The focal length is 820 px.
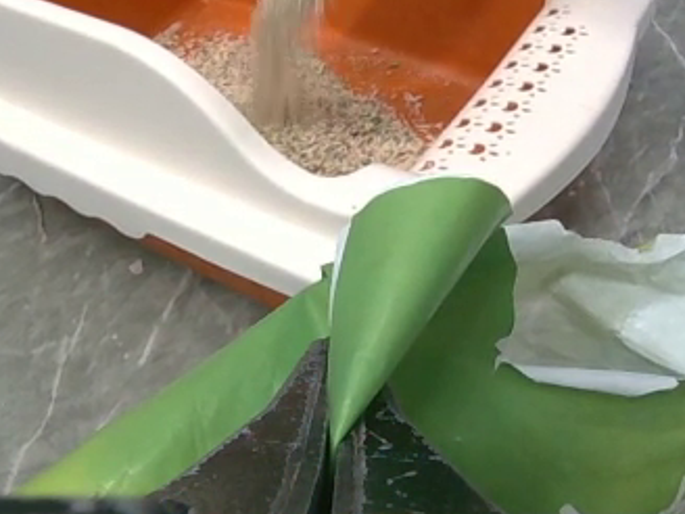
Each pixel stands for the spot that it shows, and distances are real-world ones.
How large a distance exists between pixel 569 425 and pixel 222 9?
520 millimetres

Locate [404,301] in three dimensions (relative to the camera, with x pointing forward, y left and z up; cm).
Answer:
(11.8, -0.9, -0.6)

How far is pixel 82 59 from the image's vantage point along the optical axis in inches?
13.97

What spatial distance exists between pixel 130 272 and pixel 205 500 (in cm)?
41.3

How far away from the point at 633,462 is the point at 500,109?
22.0 centimetres

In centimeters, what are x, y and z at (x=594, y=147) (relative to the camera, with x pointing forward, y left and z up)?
(36.2, -11.3, 4.9)

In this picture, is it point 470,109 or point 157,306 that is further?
point 157,306

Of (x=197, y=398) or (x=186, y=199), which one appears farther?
(x=186, y=199)

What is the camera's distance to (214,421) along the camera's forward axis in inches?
6.00

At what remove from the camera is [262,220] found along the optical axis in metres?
0.34

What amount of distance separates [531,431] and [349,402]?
74 millimetres

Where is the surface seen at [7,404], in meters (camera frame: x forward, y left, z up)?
(0.429, 0.173, -0.076)

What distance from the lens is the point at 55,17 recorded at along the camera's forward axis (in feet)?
1.15

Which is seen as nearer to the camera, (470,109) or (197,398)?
(197,398)

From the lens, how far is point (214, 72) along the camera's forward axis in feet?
1.89

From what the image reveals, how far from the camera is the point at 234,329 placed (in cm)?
44.3

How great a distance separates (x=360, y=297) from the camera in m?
0.12

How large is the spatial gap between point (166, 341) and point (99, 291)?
58 millimetres

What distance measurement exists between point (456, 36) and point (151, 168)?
10.30 inches

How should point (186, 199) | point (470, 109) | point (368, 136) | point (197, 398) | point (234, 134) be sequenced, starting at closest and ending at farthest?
point (197, 398)
point (234, 134)
point (186, 199)
point (470, 109)
point (368, 136)

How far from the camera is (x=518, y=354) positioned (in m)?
0.17

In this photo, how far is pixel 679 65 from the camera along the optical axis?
0.54m

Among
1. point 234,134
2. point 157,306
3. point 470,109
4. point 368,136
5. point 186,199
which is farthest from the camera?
point 368,136
